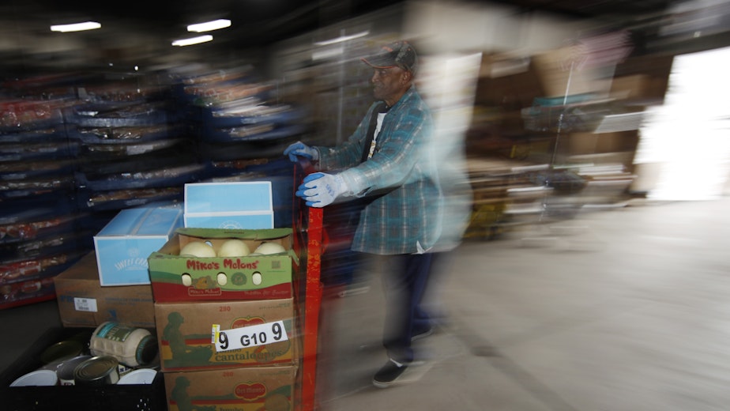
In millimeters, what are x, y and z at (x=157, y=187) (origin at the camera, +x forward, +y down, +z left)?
(3029, -151, 1766)

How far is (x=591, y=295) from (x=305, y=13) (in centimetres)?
477

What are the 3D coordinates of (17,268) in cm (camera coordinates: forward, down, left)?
(246, 43, 240)

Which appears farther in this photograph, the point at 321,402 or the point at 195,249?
the point at 321,402

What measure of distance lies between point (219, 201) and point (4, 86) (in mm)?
2063

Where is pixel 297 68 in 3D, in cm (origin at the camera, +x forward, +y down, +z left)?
(542, -209, 103)

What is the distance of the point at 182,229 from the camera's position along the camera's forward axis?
4.91 ft

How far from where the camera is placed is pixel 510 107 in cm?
457

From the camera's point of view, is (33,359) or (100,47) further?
(100,47)

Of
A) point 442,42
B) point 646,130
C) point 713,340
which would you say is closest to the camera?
point 713,340

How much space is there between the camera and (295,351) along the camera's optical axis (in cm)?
141

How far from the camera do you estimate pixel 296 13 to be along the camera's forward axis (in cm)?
498

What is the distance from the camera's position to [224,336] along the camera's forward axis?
4.26 feet

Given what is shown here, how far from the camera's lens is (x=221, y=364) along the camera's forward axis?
52.9 inches

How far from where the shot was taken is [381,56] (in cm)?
153

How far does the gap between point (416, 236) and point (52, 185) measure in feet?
8.59

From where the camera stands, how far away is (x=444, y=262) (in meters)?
1.90

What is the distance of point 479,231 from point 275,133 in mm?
2430

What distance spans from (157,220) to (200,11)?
4709 millimetres

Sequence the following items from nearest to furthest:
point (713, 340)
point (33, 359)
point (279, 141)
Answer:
point (33, 359) < point (713, 340) < point (279, 141)

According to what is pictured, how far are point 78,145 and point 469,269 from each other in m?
3.33

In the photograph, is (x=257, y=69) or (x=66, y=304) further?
(x=257, y=69)

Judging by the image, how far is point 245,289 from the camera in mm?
1266
